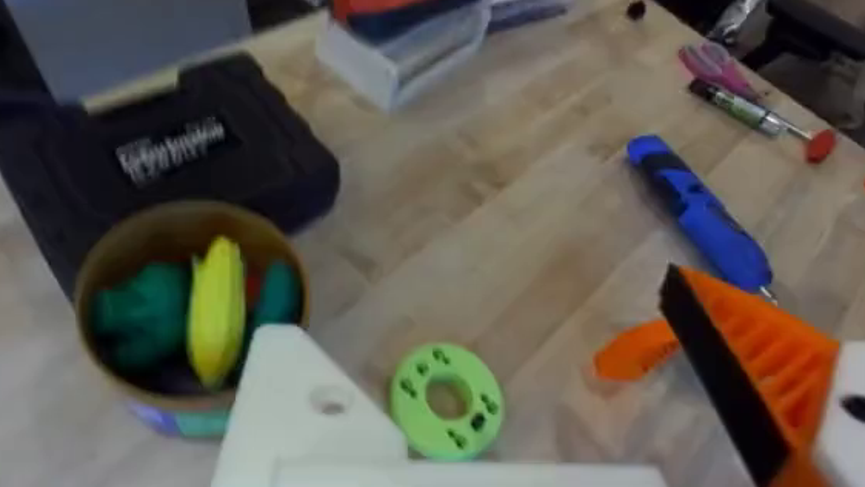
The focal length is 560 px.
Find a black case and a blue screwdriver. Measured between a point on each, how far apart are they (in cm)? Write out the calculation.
Black case: pixel (270, 171), depth ≈ 45.4 cm
Blue screwdriver: pixel (721, 238), depth ≈ 56.0 cm
Offset in the image plane ≈ 42.8 cm
Depth offset = 56.0 - 45.4 = 10.6 cm
Straight-line distance = √(offset in the image plane² + depth offset²) = √(42.8² + 10.6²) = 44.1 cm
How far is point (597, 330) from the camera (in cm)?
51.4
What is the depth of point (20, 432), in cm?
37.4
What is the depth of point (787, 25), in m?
1.153
